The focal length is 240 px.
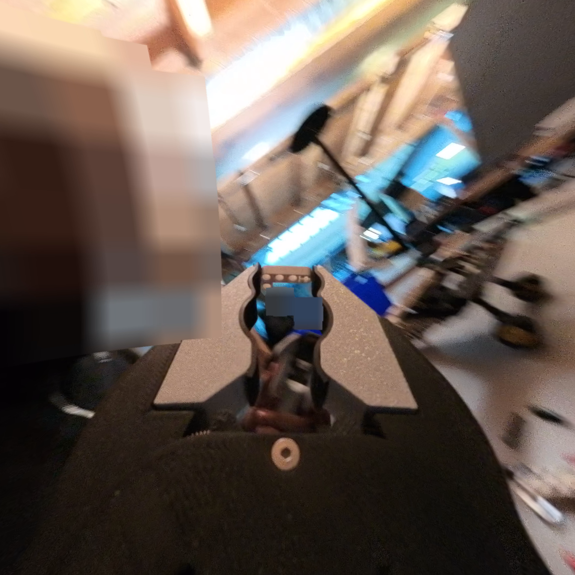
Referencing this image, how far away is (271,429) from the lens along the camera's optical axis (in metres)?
0.27

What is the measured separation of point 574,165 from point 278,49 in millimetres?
2467

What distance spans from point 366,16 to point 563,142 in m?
2.38

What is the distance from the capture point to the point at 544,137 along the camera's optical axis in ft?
1.08

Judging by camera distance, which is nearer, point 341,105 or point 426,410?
point 426,410

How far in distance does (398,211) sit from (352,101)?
2.25 m

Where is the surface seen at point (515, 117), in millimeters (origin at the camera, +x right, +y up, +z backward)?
(346, 258, -366)

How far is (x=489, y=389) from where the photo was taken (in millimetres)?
198

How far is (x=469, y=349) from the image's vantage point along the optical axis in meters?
0.26

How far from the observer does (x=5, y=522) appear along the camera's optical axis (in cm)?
15.5

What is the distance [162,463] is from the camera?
0.05 meters

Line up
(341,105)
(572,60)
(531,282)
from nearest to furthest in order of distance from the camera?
(531,282), (572,60), (341,105)

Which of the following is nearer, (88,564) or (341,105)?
(88,564)

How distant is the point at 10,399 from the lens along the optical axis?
0.21 metres

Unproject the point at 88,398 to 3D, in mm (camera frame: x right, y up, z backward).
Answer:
(-211, -118, -255)

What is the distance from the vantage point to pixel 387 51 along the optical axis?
2.62 metres

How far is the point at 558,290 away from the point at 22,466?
504 mm

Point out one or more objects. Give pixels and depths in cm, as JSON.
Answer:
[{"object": "holed beam", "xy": [286, 277], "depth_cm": 14.4}]
